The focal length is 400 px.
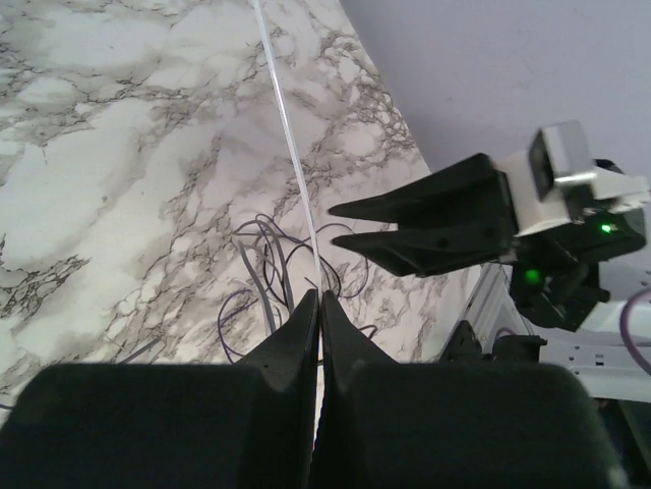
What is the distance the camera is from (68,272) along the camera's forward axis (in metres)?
0.316

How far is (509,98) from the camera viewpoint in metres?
0.674

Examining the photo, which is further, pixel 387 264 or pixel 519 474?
pixel 387 264

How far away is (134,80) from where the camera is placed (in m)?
0.389

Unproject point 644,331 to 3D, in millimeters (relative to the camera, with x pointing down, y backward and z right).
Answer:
(79, -366, 296)

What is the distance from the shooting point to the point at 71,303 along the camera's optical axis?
0.313m

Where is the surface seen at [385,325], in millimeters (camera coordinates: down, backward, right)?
(110, -552, 83)

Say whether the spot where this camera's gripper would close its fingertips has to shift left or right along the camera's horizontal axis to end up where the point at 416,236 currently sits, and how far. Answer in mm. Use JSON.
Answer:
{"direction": "right", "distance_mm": 75}

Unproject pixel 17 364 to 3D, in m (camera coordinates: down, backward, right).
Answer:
(0.085, -0.282, -0.220)

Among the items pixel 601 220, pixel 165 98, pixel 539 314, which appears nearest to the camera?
pixel 601 220

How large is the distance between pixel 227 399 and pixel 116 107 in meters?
0.413

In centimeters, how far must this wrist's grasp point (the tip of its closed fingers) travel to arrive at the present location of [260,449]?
11.0

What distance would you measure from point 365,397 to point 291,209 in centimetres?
46.0

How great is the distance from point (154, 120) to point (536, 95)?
23.24 inches

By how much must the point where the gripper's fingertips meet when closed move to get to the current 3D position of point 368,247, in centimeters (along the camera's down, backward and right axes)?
(-1.7, -16.3, 4.0)

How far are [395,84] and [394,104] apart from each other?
0.302 feet

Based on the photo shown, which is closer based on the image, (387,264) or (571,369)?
(387,264)

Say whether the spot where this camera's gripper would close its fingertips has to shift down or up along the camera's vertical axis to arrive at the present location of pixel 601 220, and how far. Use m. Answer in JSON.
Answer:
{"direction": "up", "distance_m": 0.037}

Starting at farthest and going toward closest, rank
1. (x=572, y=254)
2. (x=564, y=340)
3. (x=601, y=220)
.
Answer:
1. (x=564, y=340)
2. (x=572, y=254)
3. (x=601, y=220)

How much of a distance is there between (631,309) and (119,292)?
45.3 centimetres

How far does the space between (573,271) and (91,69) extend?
18.44 inches

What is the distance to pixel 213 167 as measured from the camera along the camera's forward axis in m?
0.427

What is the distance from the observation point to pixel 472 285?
0.742 metres

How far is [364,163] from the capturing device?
23.82 inches

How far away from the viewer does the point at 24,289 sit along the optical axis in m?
0.295

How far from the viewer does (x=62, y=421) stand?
0.101 feet

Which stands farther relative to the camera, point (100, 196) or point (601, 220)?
point (100, 196)
